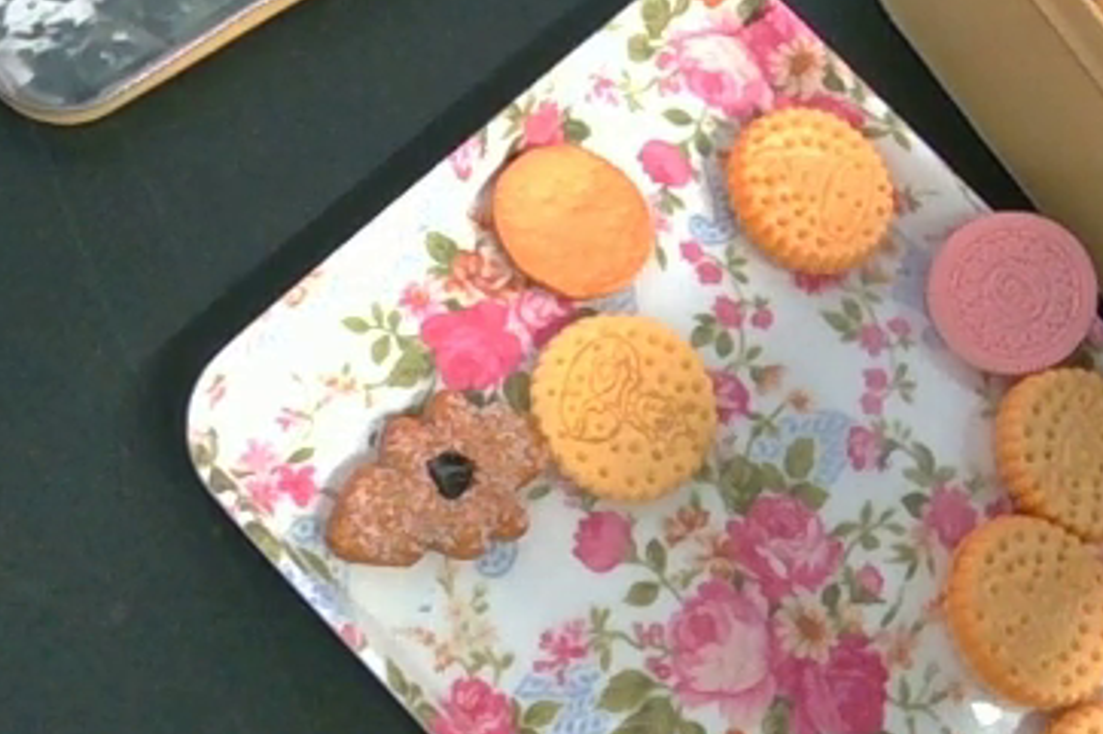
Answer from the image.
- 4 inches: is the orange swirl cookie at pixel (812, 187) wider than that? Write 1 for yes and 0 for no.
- 0
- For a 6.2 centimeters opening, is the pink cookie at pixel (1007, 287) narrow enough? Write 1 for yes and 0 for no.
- 1
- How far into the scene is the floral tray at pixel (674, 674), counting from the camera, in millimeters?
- Estimated at 315 millimeters.
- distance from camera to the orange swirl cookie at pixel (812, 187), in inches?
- Its depth is about 14.1 inches.
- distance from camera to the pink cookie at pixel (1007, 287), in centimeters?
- I'd say 36.2 centimeters.
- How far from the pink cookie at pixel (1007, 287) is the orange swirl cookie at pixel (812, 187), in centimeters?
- ~6.1 centimeters
